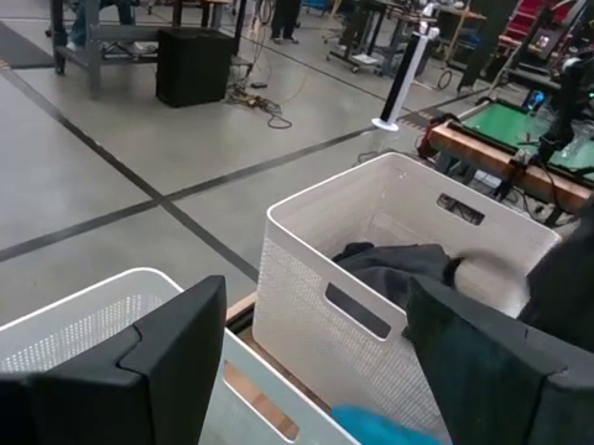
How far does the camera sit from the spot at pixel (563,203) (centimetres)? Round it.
153 centimetres
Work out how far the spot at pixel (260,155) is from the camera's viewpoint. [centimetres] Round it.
313 centimetres
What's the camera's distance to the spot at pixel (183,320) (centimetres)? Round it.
8 centimetres
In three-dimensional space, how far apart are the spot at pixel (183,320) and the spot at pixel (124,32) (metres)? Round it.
3.81 metres
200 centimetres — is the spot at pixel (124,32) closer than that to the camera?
no
